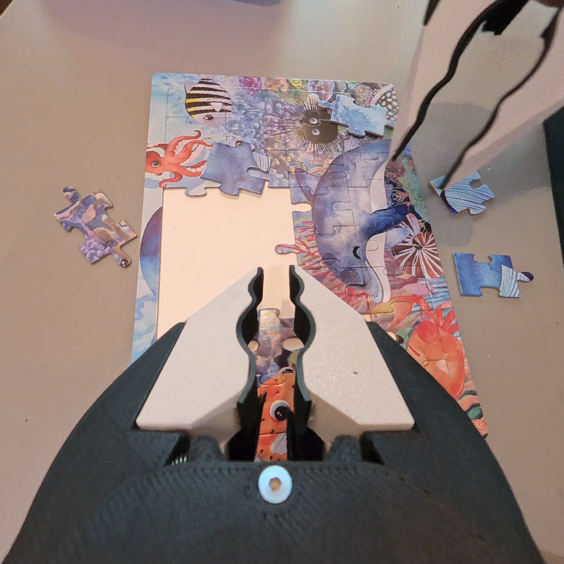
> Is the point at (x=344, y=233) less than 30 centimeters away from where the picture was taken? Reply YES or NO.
YES.
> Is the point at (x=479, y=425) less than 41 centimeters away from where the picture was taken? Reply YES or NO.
YES.
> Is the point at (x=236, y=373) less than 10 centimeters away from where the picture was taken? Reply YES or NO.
YES.
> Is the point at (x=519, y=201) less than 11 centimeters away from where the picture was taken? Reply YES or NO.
NO.
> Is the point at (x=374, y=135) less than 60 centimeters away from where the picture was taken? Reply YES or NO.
YES.
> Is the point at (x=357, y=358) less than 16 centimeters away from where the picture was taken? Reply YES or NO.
YES.
